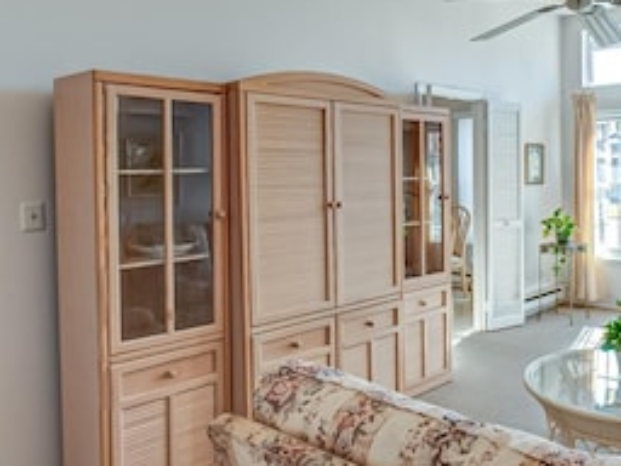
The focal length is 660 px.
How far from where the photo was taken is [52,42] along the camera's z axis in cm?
305

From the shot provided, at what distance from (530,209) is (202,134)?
3.84 m

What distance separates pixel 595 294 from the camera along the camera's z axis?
6226 mm

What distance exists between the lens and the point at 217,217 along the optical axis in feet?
10.4

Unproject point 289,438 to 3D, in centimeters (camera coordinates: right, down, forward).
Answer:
(-3, 45, 160)

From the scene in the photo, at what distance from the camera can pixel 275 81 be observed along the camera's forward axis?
320 centimetres

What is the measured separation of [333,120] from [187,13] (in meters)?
0.93

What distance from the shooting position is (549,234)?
6.06 m

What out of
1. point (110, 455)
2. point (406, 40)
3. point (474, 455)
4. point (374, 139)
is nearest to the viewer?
point (474, 455)

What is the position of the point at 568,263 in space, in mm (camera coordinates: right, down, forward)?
(2563, 293, 6255)

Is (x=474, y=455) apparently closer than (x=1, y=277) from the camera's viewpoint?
Yes

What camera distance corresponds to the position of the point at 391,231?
3.83 metres

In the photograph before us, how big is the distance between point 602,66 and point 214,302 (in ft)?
15.6

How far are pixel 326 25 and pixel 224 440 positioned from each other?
3.02 m

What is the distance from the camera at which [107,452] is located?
9.50 ft

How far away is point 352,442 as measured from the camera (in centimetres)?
147

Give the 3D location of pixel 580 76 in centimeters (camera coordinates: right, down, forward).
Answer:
(272, -157, 613)

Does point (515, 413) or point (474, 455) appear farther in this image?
point (515, 413)

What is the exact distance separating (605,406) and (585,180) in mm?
3958

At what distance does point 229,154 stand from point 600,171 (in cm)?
443

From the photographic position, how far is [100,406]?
288cm

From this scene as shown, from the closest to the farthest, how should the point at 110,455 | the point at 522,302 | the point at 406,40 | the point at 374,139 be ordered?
the point at 110,455 → the point at 374,139 → the point at 406,40 → the point at 522,302

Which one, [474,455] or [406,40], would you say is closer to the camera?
[474,455]
